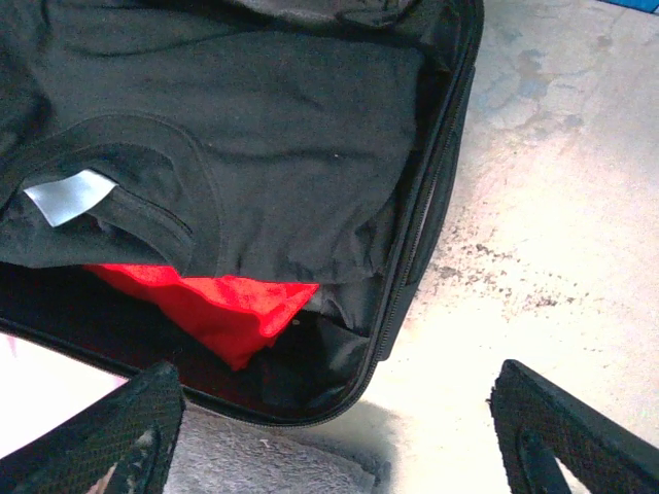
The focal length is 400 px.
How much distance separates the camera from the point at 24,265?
27.8 cm

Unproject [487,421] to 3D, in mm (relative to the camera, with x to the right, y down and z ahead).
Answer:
(125, 140, 317)

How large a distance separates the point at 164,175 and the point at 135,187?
0.022 metres

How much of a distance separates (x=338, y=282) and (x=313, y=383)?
2.65 inches

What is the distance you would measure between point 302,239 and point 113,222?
0.434 ft

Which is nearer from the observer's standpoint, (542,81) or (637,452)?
(637,452)

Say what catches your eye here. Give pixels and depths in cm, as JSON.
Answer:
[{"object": "red cloth", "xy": [207, 303], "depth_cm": 30.3}, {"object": "black garment", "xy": [258, 135], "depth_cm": 26.8}]

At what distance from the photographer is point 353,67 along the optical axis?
0.267m

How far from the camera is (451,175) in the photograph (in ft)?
0.853

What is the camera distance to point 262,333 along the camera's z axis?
291mm

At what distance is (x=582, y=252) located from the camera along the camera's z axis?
330mm

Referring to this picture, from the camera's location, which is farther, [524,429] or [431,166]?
[431,166]

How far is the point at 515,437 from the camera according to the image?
3.28 inches

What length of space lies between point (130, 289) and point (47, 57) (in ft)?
0.603

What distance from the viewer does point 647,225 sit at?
32.8 centimetres

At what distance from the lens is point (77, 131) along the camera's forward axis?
11.76 inches

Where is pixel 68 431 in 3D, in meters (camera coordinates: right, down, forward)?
(-0.041, 0.029, 0.063)

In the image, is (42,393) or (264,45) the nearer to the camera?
(264,45)
